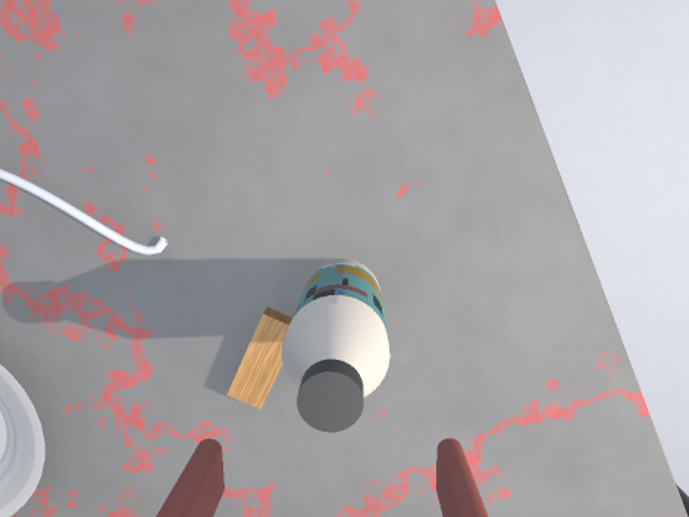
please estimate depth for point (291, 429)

Approx. 15.4 inches.

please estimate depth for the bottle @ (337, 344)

Approx. 8.9 inches.

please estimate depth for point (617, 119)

Approx. 43.2 inches.

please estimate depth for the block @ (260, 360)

Approx. 14.1 inches.

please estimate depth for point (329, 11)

Approx. 12.6 inches.

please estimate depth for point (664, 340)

Approx. 47.8 inches.

